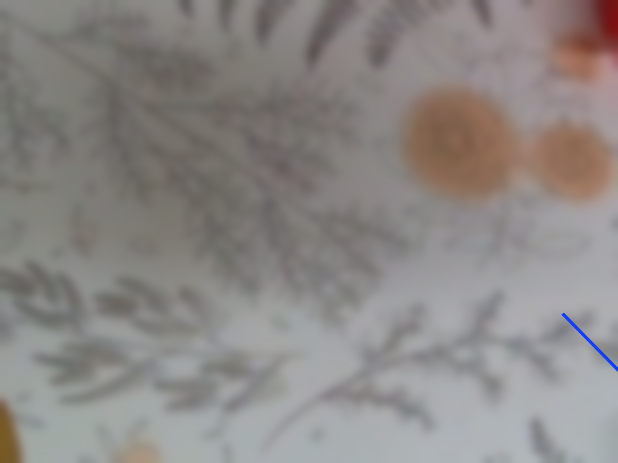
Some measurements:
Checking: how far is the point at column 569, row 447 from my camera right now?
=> ~22.2 cm
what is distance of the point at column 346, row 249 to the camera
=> ~22.5 cm
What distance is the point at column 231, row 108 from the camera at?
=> ~22.9 cm
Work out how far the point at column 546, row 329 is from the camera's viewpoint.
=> ~22.8 cm
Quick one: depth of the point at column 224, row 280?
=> ~22.0 cm
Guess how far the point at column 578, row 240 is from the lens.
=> ~23.5 cm
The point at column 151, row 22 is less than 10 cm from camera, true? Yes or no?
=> No
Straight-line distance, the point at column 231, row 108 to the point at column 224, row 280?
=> ~5.6 cm
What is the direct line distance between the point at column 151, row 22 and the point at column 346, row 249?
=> ~9.8 cm
